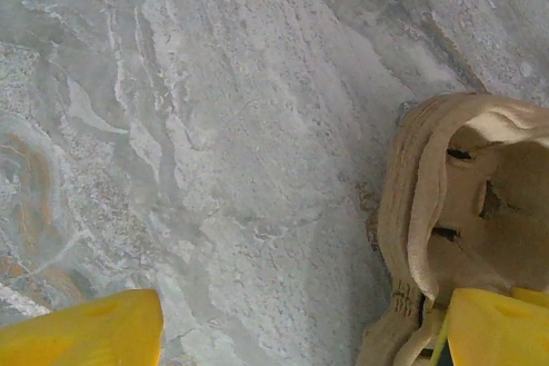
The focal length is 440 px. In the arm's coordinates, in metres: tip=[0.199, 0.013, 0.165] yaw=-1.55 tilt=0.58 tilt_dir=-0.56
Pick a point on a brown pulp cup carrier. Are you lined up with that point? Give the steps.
Brown pulp cup carrier: at (487, 191)
Going straight down, the gripper lands at: (208, 224)
Gap right in the picture ~ 0.161 m
Gap up in the picture ~ 0.017 m
Picture right, in the arm's axes = (cos(yaw), sin(yaw)) = (cos(-1.55), sin(-1.55)) = (0.021, -1.000)
Picture up, in the arm's axes = (-sin(yaw), cos(yaw)) = (1.000, 0.021)
Move = gap right * picture right + gap up * picture up = 0.161 * (0.021, -1.000) + 0.017 * (1.000, 0.021) = (0.020, -0.161) m
Target = tip + move = (0.199, 0.013) + (0.020, -0.161) = (0.219, -0.148) m
Length of the move = sqrt(0.020**2 + (-0.161)**2) = 0.162 m
Lined up (within 0.02 m)? 0.162 >= 0.02, so no
